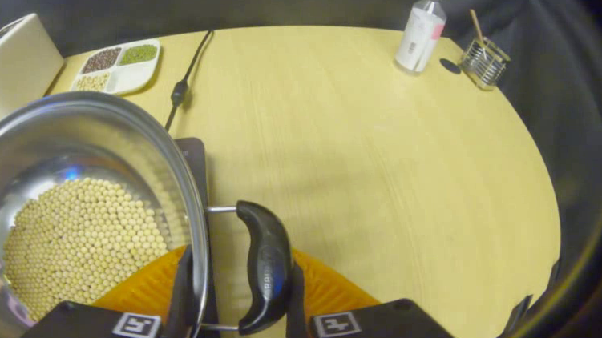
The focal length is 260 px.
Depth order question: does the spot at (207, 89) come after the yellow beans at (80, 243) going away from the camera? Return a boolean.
True
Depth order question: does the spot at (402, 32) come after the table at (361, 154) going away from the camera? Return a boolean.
True
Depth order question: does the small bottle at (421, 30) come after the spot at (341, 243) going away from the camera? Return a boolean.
True
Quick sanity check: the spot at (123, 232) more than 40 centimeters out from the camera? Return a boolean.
False
